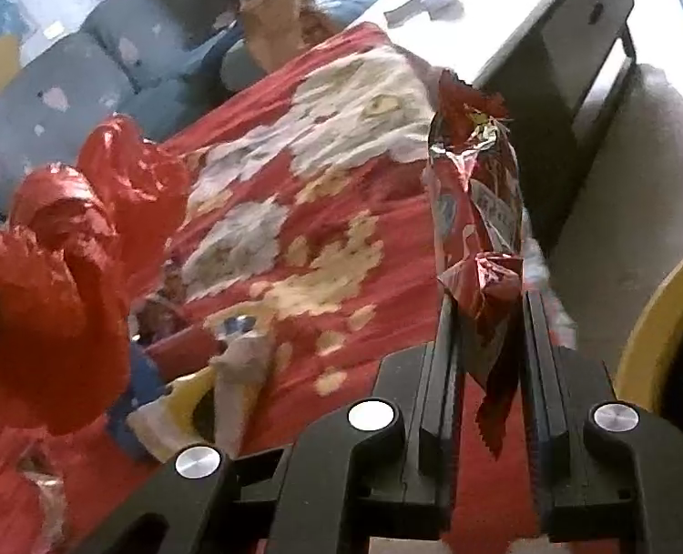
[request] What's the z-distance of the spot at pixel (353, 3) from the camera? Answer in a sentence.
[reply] The camera depth at the spot at pixel (353, 3) is 164.5 cm.
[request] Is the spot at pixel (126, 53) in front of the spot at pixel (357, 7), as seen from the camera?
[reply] no
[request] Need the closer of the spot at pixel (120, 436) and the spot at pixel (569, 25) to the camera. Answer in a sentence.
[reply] Of the spot at pixel (120, 436) and the spot at pixel (569, 25), the one in front from the camera's view is the spot at pixel (120, 436).
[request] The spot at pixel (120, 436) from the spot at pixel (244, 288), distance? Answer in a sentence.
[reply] distance from the spot at pixel (120, 436) to the spot at pixel (244, 288) is roughly 13.0 cm
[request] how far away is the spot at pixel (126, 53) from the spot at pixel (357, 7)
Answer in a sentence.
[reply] In the real scene, the spot at pixel (357, 7) and the spot at pixel (126, 53) are separated by 160.5 cm, point to point.
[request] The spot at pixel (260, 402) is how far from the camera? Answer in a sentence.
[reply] The spot at pixel (260, 402) lies at roughly 29.3 cm from the camera.
